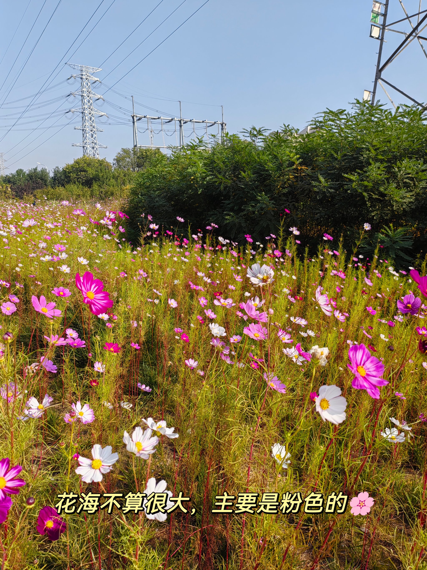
distance camera the white cosmos flower at <157, 489> The depth is 0.480 metres.
In this image, which is closer: the spot at pixel <141, 439> or the spot at pixel <1, 488>? The spot at pixel <1, 488> is closer.
please estimate depth for the magenta cosmos flower at <366, 370> About 0.501 metres from the camera.
dist the white cosmos flower at <157, 489> to the magenta cosmos flower at <366, 370>? Approximately 0.321 metres.
